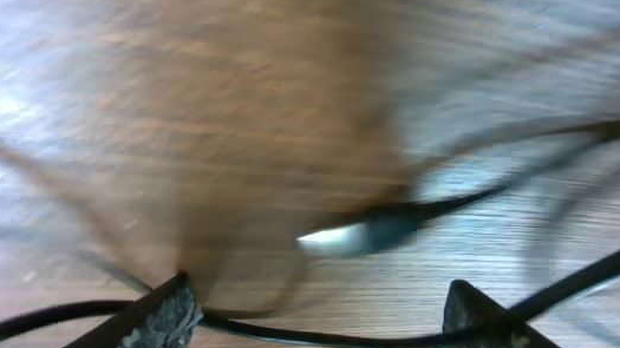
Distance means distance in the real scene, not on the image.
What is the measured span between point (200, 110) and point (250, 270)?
0.151 ft

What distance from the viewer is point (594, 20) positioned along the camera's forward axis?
0.221ft

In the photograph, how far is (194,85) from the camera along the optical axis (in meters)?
0.065

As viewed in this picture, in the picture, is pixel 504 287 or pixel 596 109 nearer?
pixel 596 109

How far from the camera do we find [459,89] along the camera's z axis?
7.2cm

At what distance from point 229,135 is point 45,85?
0.098 ft

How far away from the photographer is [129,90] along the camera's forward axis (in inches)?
2.50

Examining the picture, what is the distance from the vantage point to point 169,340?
84 millimetres

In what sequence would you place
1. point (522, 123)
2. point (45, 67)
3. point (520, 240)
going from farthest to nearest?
point (520, 240) → point (522, 123) → point (45, 67)

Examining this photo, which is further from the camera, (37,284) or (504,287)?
(504,287)

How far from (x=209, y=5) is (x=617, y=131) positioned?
9.3 centimetres

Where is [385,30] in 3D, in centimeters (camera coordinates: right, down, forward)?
(1.3, -2.4, 6.3)

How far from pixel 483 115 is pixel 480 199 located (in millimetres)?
25

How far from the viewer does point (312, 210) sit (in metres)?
0.087

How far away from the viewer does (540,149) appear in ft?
0.280

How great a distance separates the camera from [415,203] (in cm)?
9.0

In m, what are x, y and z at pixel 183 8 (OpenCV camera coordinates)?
(-0.019, -0.025, 0.057)

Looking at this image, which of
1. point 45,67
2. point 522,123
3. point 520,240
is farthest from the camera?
point 520,240

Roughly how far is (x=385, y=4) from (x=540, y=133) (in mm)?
48

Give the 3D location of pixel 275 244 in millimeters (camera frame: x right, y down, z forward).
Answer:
(-8, 17, 92)

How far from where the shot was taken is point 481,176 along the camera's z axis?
0.289 ft

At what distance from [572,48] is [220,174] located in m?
0.072
